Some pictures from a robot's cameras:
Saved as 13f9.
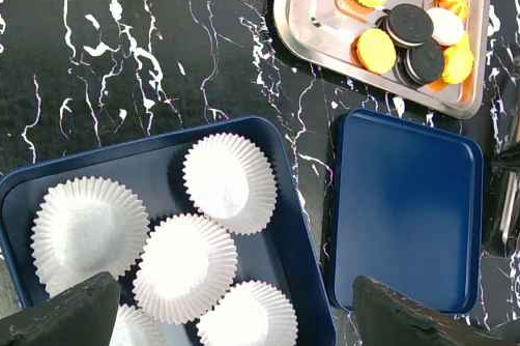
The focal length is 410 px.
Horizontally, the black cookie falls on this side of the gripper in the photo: right
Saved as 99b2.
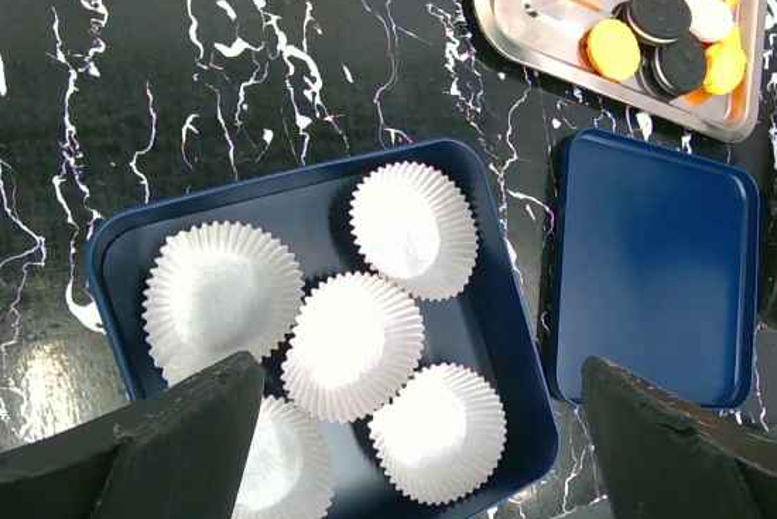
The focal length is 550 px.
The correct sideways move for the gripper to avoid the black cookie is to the left.
